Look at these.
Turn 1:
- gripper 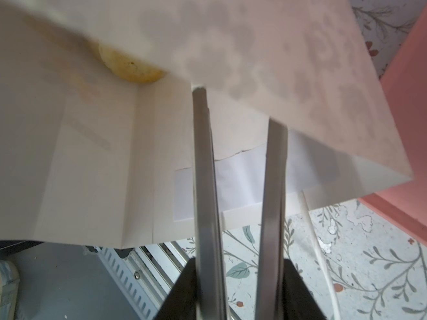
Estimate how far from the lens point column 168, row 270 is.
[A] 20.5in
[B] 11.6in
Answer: [B] 11.6in
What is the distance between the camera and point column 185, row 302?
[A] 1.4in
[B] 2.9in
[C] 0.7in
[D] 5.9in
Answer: [B] 2.9in
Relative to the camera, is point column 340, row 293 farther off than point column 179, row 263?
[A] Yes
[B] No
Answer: [B] No
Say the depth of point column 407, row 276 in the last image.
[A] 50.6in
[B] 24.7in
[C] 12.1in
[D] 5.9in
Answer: [D] 5.9in
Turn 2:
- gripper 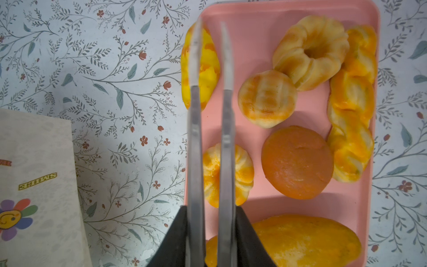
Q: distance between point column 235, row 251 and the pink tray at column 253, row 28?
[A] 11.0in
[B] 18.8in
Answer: [A] 11.0in
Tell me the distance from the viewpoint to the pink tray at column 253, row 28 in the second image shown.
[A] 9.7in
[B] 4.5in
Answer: [A] 9.7in
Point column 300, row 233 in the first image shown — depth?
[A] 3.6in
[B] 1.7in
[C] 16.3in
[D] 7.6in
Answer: [D] 7.6in
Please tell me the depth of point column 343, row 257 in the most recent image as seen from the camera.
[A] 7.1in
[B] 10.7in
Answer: [A] 7.1in
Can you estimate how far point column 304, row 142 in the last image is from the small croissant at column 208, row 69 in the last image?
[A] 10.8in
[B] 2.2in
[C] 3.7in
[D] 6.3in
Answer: [D] 6.3in
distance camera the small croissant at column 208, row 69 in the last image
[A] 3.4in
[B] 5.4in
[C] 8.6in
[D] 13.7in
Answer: [C] 8.6in
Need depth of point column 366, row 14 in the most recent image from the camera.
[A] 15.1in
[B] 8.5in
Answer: [B] 8.5in
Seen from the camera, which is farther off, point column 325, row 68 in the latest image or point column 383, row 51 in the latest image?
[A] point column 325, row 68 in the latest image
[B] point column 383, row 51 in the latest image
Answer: [B] point column 383, row 51 in the latest image
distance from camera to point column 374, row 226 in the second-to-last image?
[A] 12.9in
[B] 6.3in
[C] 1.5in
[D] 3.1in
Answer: [B] 6.3in
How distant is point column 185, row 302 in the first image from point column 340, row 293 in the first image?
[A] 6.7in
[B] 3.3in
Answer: [A] 6.7in
